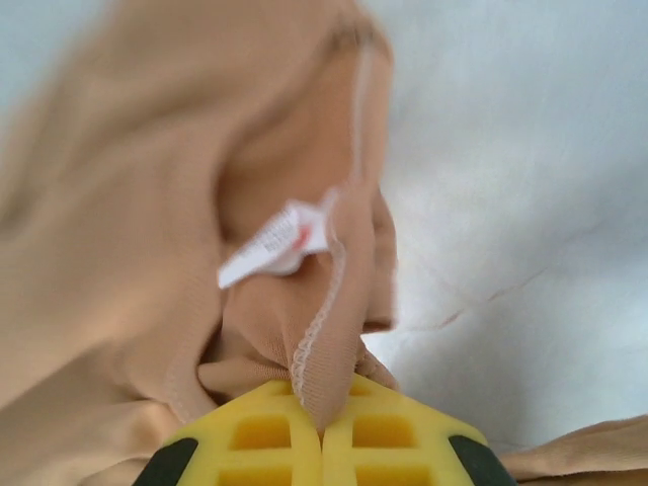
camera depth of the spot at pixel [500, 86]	6.3 in
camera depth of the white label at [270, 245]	5.5 in
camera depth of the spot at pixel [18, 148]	6.2 in
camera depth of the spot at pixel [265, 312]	5.5 in
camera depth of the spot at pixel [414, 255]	6.7 in
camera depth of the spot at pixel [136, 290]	6.2 in
